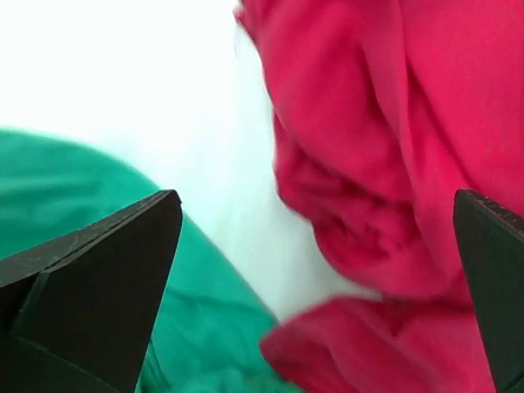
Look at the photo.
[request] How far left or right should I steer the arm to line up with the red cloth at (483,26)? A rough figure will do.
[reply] 8 centimetres right.
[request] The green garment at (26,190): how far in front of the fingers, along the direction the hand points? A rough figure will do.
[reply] Approximately 8 centimetres.
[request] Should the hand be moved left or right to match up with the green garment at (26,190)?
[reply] Left, judging by the image.
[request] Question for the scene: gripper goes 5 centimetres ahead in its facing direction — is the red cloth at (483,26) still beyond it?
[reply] yes
